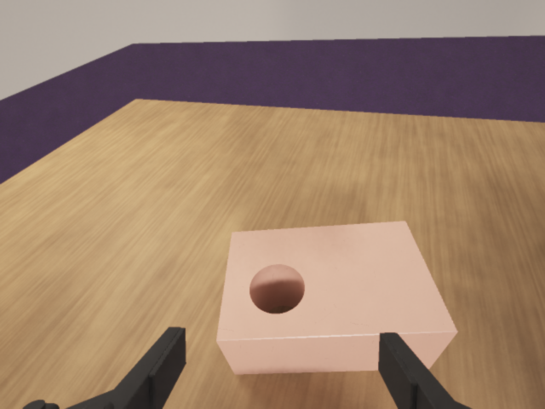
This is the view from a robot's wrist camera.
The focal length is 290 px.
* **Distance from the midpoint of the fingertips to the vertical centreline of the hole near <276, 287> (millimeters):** 65
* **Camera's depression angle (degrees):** 42
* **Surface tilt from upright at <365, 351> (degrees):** 0
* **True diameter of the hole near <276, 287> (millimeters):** 39
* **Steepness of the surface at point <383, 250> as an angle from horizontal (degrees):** 0
